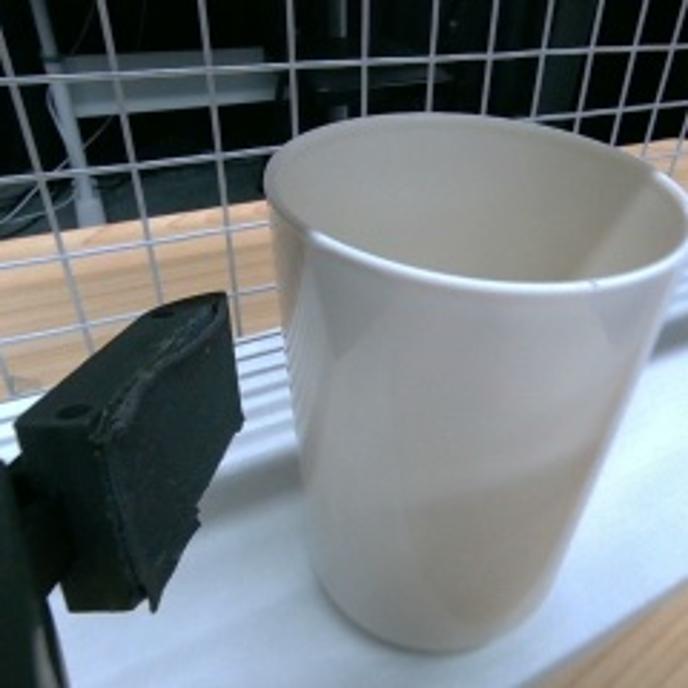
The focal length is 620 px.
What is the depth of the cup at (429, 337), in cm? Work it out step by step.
Actual size ≈ 12.0 cm
Endpoints: (332, 598), (511, 120)
Apparent size = sqrt((511 - 332)^2 + (598 - 120)^2) = 510 px
Distance = focal length * actual size / apparent size = 620 * 12.0 / 510 = 14.6 cm
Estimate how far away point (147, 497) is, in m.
0.07
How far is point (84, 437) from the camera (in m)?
0.06
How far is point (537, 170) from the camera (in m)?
0.14
